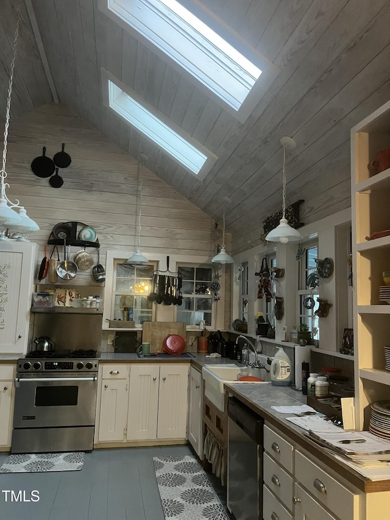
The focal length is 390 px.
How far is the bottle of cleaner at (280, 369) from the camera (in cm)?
294.9
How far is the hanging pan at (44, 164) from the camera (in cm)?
467.2
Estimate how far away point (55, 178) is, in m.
4.699
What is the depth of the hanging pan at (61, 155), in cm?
472.7
